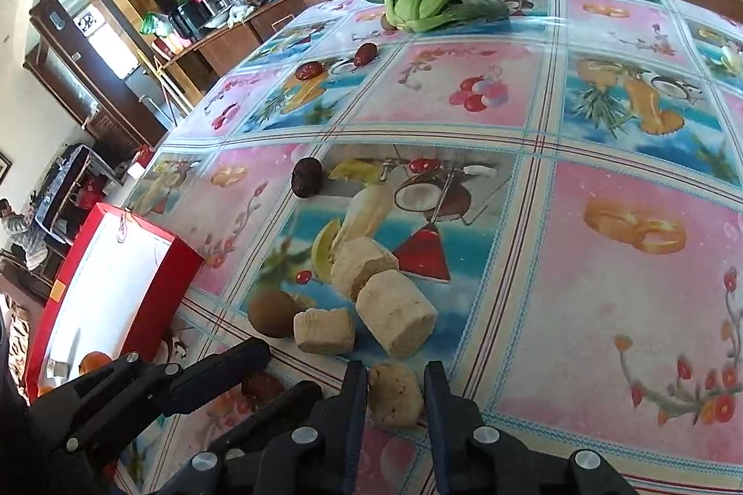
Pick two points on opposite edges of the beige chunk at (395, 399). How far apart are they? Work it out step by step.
Real span ≈ 2.6 cm
Edge pixels: (395, 362), (396, 429)
Span in pixels = √((396 − 395)² + (429 − 362)²) = 67 px
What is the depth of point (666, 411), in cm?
9.0
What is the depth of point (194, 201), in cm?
25.3
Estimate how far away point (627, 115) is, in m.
0.152
